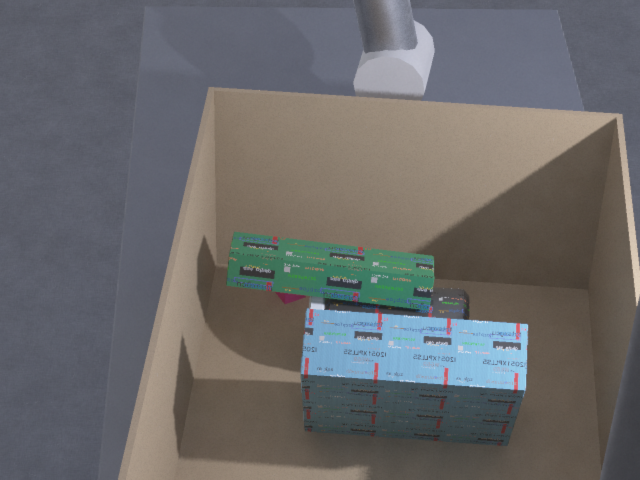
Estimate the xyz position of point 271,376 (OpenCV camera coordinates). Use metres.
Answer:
(-0.047, 0.133, 1.643)

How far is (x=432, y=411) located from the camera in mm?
1497

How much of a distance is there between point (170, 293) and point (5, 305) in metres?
1.550

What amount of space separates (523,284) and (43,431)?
3.776 feet

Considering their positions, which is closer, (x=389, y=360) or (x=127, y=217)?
(x=389, y=360)

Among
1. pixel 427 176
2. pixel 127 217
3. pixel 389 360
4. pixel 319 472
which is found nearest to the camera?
pixel 389 360

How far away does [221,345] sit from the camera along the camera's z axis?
167.6 centimetres

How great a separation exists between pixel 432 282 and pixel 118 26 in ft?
7.148

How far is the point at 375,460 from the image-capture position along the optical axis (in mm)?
1559

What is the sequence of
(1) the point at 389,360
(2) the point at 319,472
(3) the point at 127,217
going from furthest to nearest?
(3) the point at 127,217 > (2) the point at 319,472 > (1) the point at 389,360

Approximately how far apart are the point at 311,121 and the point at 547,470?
0.405 meters

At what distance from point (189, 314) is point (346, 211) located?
23.5cm

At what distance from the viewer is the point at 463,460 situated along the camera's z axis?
5.126ft

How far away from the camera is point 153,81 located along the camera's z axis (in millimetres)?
2047

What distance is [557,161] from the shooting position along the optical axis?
65.40 inches

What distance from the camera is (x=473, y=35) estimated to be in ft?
7.053

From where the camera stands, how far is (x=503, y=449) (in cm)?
157.5

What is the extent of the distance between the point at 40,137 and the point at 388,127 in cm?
176.2

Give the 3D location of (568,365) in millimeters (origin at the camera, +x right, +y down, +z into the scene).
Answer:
(245, 124, 1667)

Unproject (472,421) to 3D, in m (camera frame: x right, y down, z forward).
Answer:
(0.137, 0.162, 1.515)

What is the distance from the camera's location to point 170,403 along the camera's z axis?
4.820 ft

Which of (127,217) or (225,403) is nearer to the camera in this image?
(225,403)
